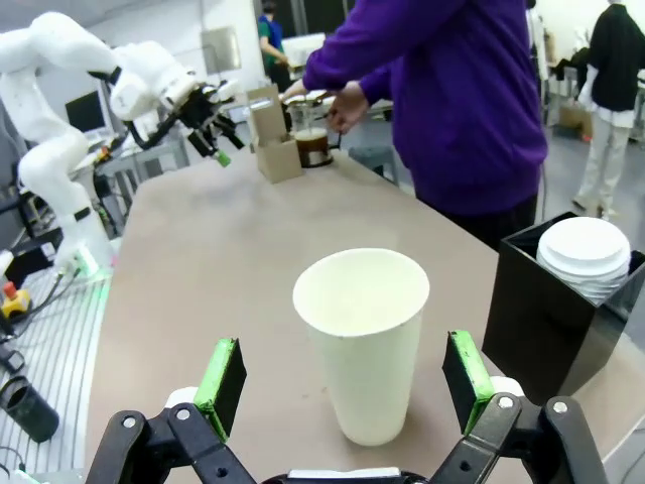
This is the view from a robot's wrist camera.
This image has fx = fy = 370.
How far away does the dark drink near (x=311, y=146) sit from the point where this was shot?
0.912 m.
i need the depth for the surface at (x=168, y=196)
0.931 m.
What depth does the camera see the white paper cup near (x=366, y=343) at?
0.205 m.
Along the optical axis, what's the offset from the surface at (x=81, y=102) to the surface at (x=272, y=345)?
-2.175 m.
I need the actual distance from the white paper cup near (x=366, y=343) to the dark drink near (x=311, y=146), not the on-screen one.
0.775 m.
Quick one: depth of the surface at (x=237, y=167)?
1.023 m.
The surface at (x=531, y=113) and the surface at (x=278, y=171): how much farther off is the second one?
0.290 m.
